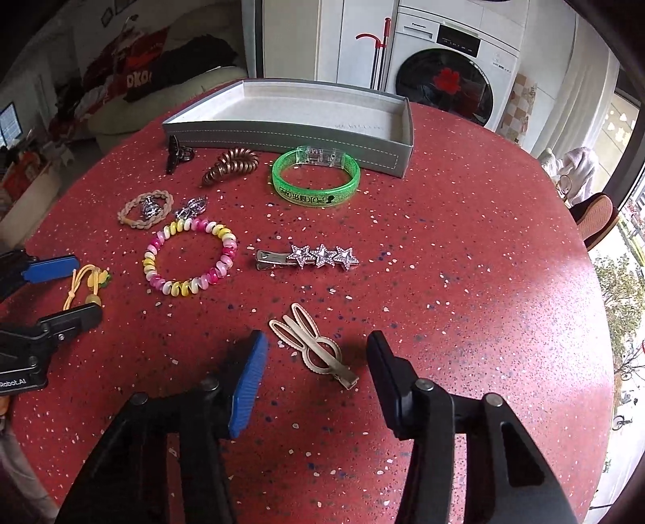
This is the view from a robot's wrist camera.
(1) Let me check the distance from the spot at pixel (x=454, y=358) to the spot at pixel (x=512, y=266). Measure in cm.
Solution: Somewhere around 11.3cm.
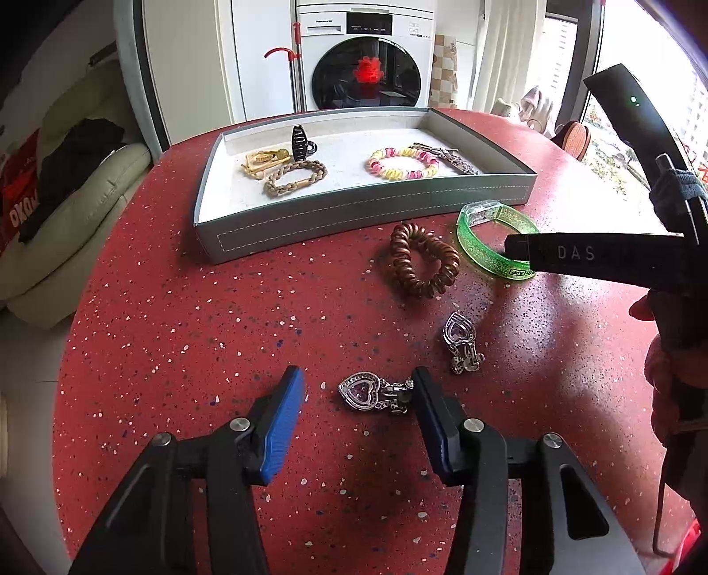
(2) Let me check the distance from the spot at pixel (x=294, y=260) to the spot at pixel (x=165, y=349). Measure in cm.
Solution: Somewhere around 10.2cm.
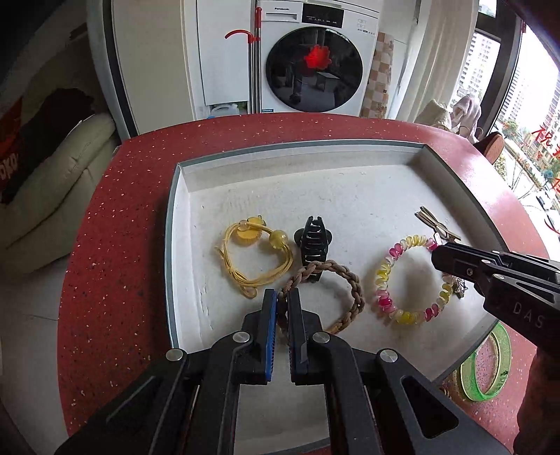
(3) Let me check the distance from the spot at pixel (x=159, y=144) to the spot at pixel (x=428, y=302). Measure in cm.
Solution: Somewhere around 36.1cm.
